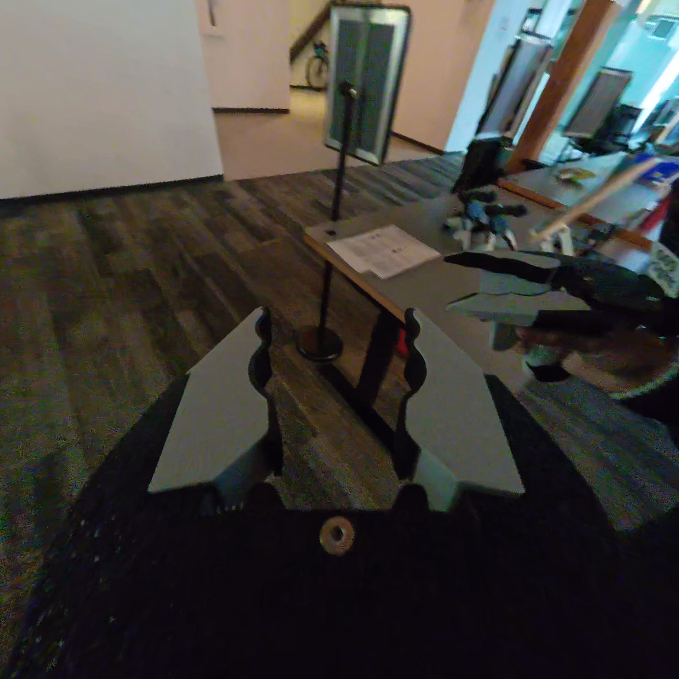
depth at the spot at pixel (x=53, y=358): 129.1 centimeters
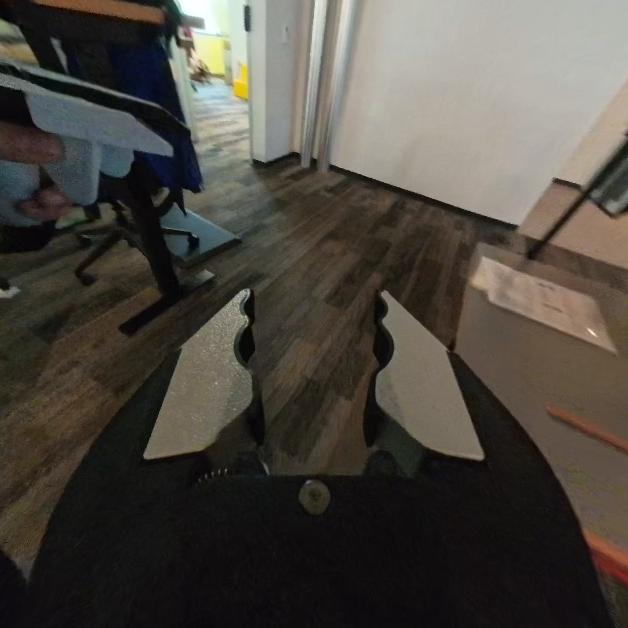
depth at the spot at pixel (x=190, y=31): 484.1 centimeters
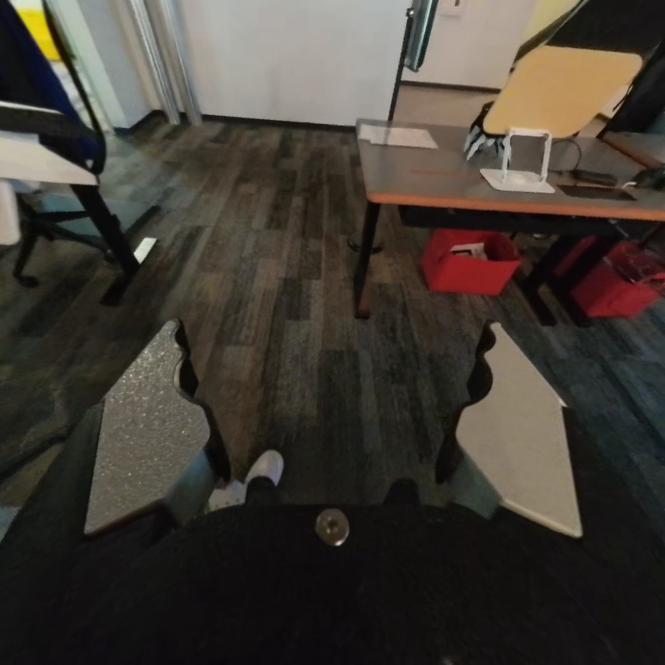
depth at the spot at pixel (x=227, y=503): 91.7 centimeters
